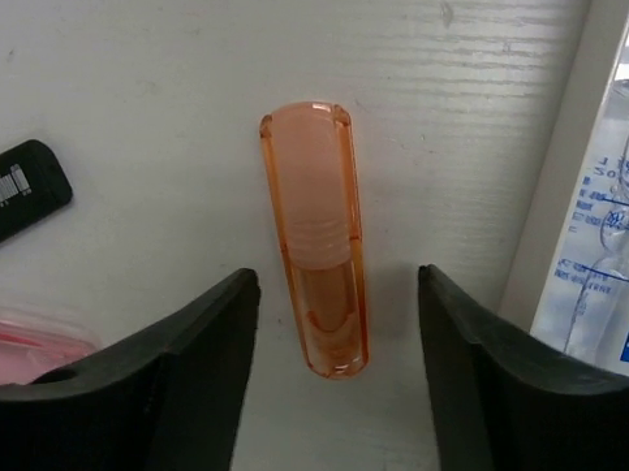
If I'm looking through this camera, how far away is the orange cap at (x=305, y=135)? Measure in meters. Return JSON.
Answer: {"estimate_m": 0.15}
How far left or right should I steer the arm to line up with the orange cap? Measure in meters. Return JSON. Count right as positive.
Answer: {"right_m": -0.01}
